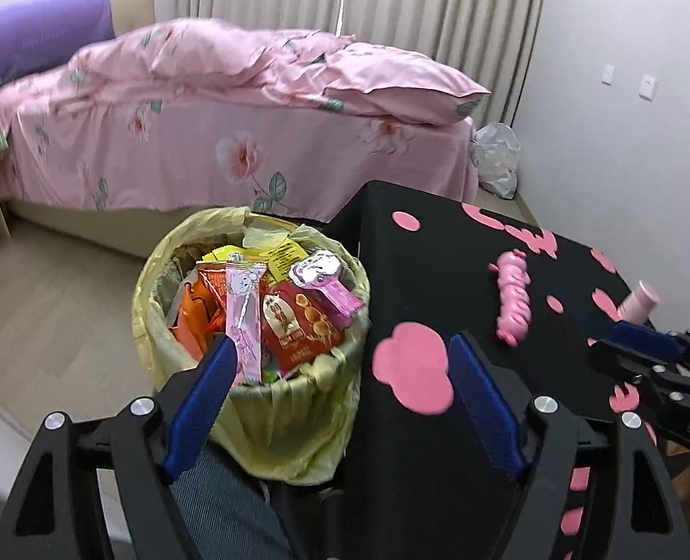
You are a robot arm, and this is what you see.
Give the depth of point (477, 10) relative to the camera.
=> About 156.3 cm.
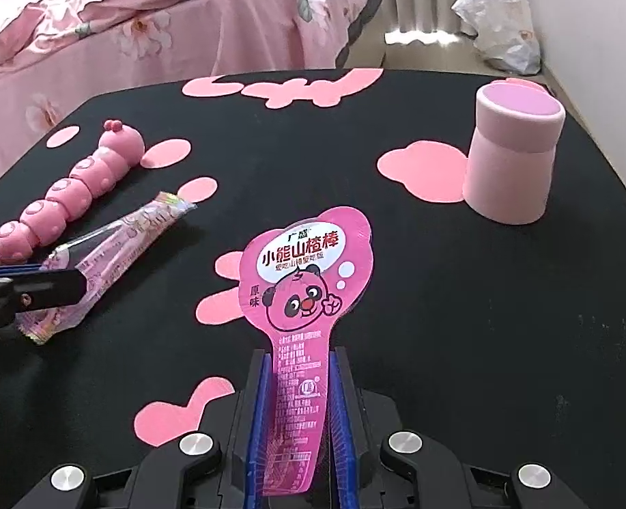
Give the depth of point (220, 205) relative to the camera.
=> About 25.1 cm.
